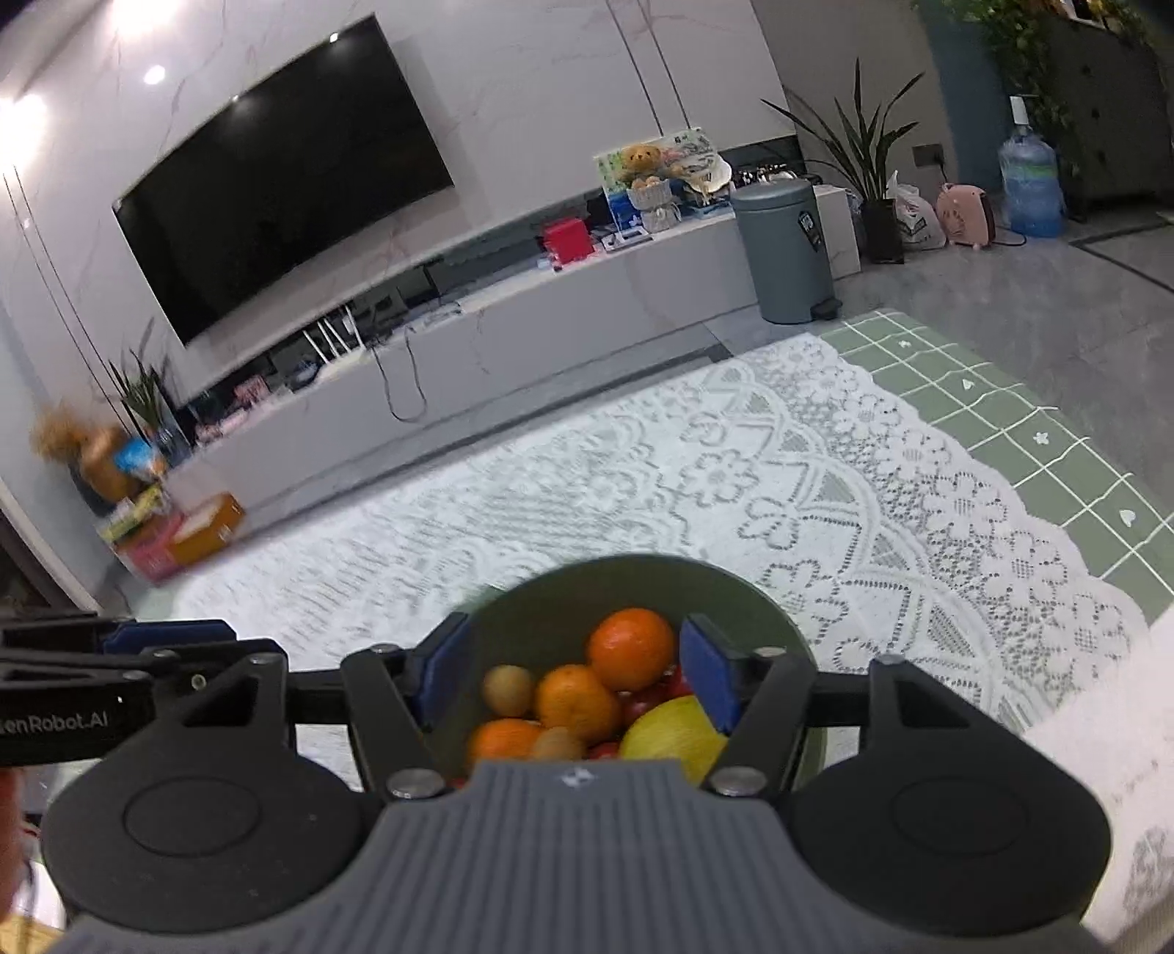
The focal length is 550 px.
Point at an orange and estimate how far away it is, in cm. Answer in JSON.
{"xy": [633, 643], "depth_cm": 25.5}
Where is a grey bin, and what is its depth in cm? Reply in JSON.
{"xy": [776, 213], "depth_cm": 128.5}
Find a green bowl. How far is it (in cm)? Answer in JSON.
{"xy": [540, 624], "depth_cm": 28.7}
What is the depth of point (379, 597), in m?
0.460
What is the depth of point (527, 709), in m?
0.274
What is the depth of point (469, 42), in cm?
130.1
